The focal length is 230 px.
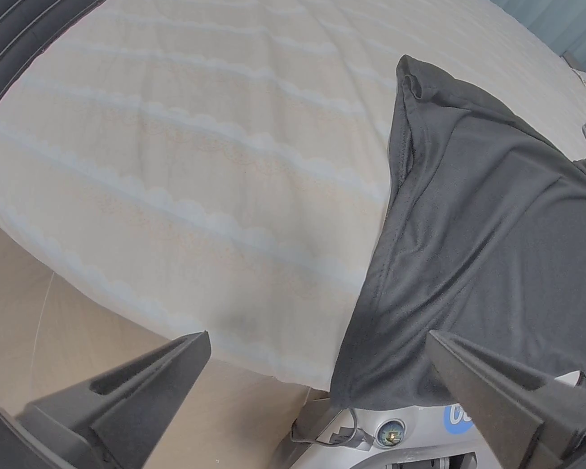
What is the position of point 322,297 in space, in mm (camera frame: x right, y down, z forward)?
(21, 45, 163)

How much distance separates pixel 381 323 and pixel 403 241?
0.065 metres

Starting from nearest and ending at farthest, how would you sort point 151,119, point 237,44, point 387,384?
point 387,384
point 151,119
point 237,44

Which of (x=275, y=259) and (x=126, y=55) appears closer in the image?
(x=275, y=259)

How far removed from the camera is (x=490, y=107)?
0.230 m

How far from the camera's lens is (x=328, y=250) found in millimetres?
172

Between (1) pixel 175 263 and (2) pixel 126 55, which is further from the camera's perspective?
(2) pixel 126 55

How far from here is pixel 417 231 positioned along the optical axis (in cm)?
17.4

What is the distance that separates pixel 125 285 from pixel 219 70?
215 millimetres

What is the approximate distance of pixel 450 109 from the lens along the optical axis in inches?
8.64

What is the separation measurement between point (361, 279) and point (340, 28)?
1.053 feet

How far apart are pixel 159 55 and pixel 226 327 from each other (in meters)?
0.291

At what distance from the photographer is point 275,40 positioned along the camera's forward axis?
0.224 meters

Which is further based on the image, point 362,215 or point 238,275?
point 362,215

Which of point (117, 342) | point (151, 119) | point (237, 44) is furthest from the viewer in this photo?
point (117, 342)

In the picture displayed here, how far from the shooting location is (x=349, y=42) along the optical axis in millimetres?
236

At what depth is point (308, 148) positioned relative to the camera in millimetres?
192

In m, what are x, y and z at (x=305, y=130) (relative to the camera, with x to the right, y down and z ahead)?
(0.010, -0.092, 0.196)

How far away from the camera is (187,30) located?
221mm

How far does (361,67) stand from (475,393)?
302mm

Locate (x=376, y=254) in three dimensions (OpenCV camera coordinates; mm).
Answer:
(65, 16, 175)

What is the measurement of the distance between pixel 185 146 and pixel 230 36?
169mm

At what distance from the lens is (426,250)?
170mm
